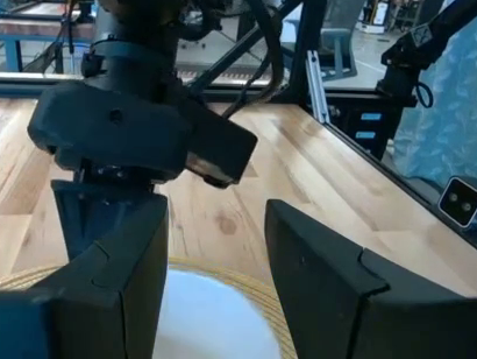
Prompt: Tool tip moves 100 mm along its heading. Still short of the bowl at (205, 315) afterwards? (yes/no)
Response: no

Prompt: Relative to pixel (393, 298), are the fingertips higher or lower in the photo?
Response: higher

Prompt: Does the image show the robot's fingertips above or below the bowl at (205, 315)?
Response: above

